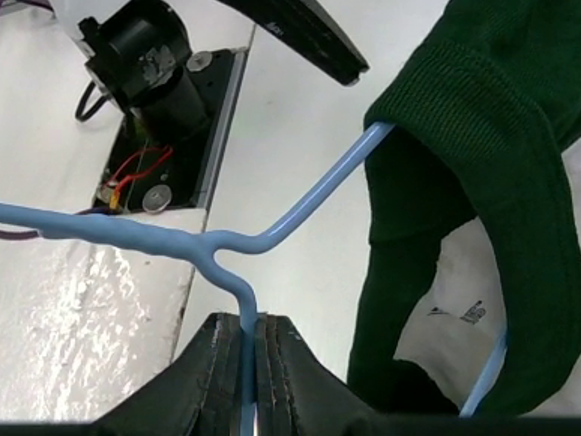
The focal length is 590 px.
Q1. How far off is the surface at <236, 160> from the surface at <183, 95>?
A1. 75 millimeters

Q2. Can you tell how far the surface at <183, 95> is from the camera?
A2. 531 millimeters

Q3. I want to know how far the surface at <400, 18> is from the camera.
A3. 570 millimeters

Q4. At what distance from the camera does the surface at <203, 151> appear?
A4. 548 millimeters

